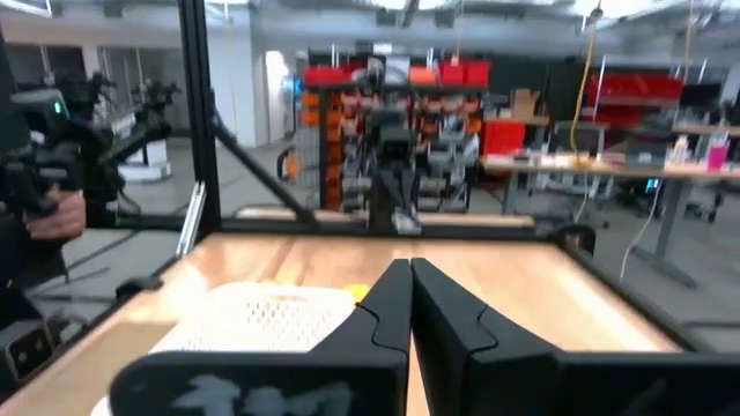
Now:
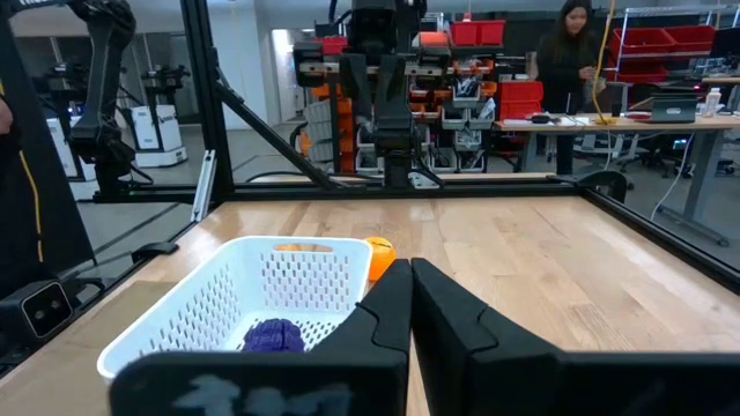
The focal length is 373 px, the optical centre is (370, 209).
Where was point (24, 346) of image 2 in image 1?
[4, 388]
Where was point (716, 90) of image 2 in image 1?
[683, 140]
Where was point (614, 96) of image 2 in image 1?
[591, 139]
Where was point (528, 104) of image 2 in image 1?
[511, 142]
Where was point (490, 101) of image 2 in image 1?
[475, 137]
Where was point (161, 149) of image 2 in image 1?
[145, 163]
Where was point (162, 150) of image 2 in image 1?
[146, 165]
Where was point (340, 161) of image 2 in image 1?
[326, 188]
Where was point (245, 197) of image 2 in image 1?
[232, 230]
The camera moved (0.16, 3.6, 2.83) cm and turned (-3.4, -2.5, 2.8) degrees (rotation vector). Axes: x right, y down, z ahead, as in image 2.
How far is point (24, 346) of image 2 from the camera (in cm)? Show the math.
In image 1: (4, 388)
Lens distortion: small
With the camera's turn undone = (4, 388) rotated by (3.4, 2.5, -2.8) degrees = (52, 371)
Disparity in x = 52 − 24 = 28 px
Pixels from centre = 52 − 370 = -318 px
Depth = (focal length × move right − pixels from centre × move ahead) ÷ disparity = (373 × 0.16 − (-318) × 2.83) ÷ 28 = (59.68 − (-899.94)) ÷ 28 = 959.62 ÷ 28 = 34.3 cm
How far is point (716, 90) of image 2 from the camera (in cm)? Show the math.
In image 1: (683, 140)
Lens distortion: small
With the camera's turn undone = (683, 140) rotated by (3.4, 2.5, -2.8) degrees = (712, 97)
Disparity in y = 97 − 90 = 7 px, too small to triangulate
Depth ≈ 227.7 cm
